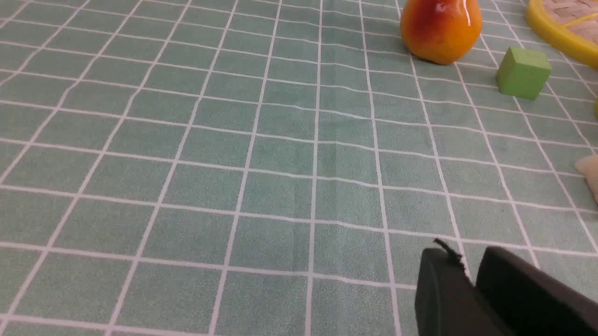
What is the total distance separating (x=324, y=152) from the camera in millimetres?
311

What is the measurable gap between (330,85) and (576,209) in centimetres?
21.4

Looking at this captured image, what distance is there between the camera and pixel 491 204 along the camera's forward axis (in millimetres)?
297

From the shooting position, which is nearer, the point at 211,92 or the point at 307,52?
the point at 211,92

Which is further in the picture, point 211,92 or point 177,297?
point 211,92

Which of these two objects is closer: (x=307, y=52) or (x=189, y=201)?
(x=189, y=201)

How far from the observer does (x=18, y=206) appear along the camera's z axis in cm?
24.2

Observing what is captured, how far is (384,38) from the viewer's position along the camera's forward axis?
453 millimetres

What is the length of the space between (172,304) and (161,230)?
0.05 meters

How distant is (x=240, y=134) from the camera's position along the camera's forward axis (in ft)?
1.02

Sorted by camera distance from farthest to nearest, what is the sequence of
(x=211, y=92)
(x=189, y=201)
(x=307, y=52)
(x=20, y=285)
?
(x=307, y=52) → (x=211, y=92) → (x=189, y=201) → (x=20, y=285)

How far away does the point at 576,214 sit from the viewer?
30.3 cm

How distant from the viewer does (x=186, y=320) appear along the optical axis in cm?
20.9

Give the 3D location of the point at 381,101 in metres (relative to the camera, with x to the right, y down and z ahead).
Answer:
(0.070, -0.063, 0.369)

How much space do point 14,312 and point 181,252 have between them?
0.08 m

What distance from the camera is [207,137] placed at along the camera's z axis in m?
0.30

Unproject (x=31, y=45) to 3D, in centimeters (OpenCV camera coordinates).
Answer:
(-23.0, -10.9, 35.9)

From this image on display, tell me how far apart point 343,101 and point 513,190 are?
0.15 m

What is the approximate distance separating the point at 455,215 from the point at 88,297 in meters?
0.22

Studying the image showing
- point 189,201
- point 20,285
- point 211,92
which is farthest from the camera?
point 211,92

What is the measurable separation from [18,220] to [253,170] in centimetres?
13.8

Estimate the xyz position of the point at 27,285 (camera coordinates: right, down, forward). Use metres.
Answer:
(-0.137, 0.056, 0.211)

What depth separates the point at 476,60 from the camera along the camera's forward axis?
445mm
